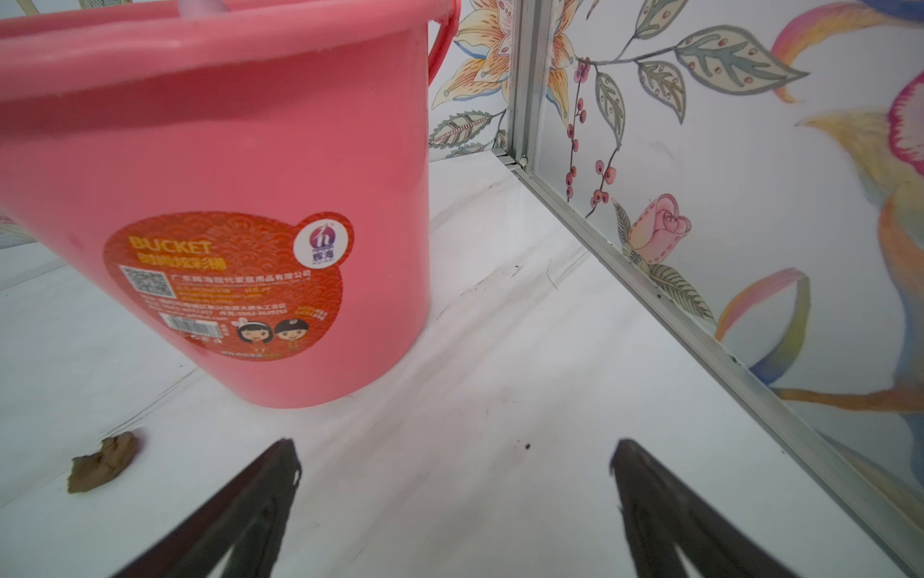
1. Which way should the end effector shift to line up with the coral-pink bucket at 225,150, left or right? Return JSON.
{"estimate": "left"}
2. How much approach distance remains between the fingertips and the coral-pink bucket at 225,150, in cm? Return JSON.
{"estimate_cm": 3.8}
